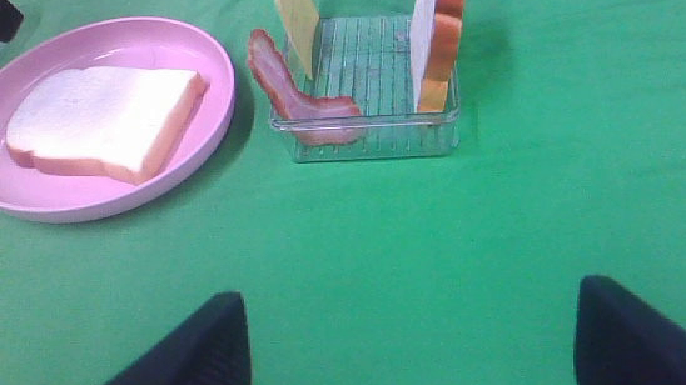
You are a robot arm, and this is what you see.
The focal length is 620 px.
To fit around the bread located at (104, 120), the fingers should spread 0.128 metres.
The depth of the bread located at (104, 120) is 0.461 metres.
